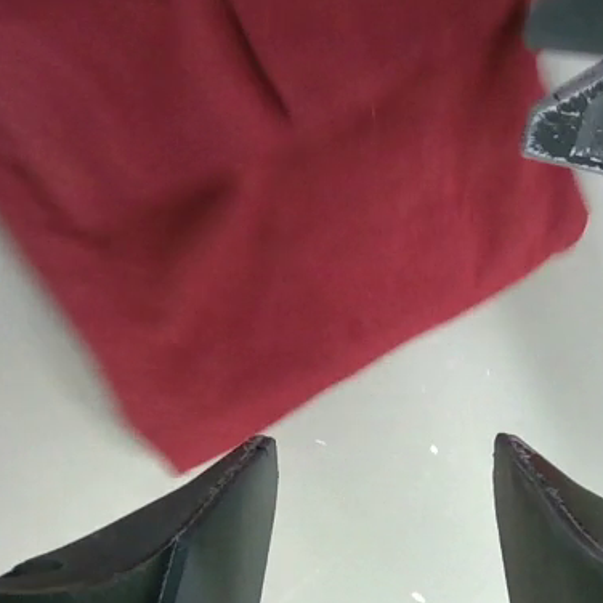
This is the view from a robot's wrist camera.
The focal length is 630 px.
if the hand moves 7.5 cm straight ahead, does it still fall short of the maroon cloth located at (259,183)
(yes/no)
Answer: yes
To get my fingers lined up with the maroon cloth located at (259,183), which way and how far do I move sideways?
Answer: Approximately 4.5 cm to the left.
